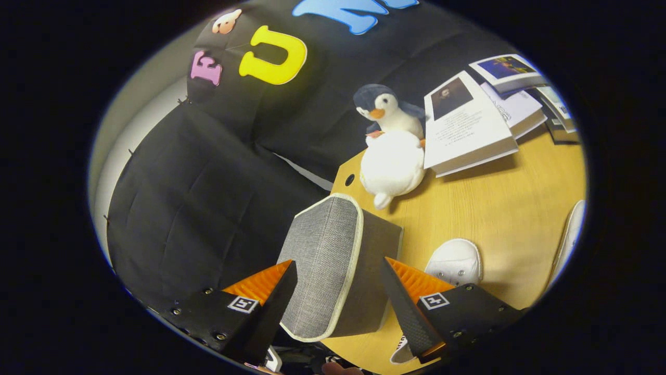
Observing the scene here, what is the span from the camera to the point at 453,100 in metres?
0.261

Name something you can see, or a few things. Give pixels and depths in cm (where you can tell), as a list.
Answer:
- wooden table [499, 208]
- white shoe [457, 259]
- plush penguin [391, 156]: 34.2 cm
- grey fabric storage box [325, 261]: 20.6 cm

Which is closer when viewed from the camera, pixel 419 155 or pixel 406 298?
pixel 406 298

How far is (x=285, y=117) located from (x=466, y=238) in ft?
2.867

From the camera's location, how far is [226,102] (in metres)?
0.707

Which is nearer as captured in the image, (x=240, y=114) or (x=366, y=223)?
(x=366, y=223)

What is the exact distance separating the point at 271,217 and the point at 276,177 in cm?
29.1

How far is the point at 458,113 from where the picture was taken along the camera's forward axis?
0.241m

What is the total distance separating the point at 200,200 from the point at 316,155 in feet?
2.498

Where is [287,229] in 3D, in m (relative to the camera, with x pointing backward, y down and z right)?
(-0.973, 0.245, -0.299)

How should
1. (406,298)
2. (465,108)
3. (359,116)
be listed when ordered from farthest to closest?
(359,116) > (465,108) > (406,298)

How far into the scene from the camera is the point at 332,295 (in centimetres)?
17.7

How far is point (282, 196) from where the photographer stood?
1.010 m

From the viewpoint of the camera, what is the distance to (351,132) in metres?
0.707

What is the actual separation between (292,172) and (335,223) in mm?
916

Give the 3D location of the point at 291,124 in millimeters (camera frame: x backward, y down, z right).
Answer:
(-777, -403, -234)

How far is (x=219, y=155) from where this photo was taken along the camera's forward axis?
0.867 meters

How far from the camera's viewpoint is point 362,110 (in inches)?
13.91
